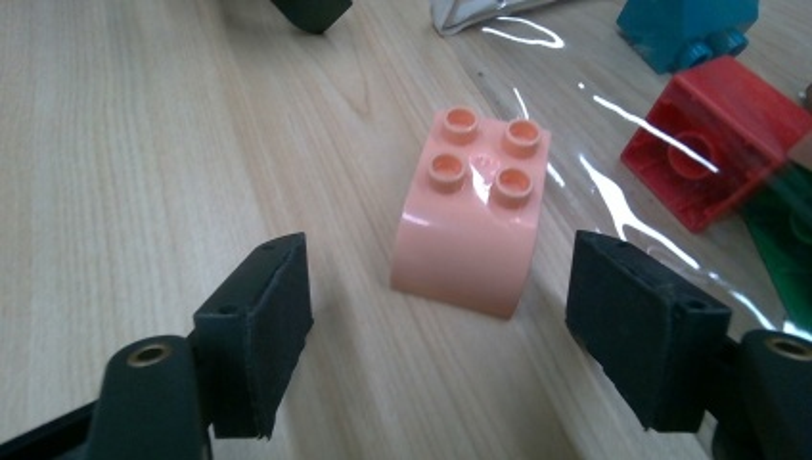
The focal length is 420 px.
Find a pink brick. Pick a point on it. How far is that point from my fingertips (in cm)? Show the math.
Where the fingertips would meet: pixel (438, 254), depth ≈ 11.2 cm
Pink brick: pixel (473, 225), depth ≈ 9.5 cm
Forward = object depth - fingertip depth = 9.5 - 11.2 = -1.7 cm
Right of the fingertips ≈ 0.7 cm
Down from the fingertips ≈ -0.8 cm
Total distance = sqrt(forward^2 + right^2 + down^2) = sqrt((-1.7)^2 + 0.7^2 + (-0.8)^2) = 2.0 cm
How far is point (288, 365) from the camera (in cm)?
7.5
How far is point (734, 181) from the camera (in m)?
0.101
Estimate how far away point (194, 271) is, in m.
0.111
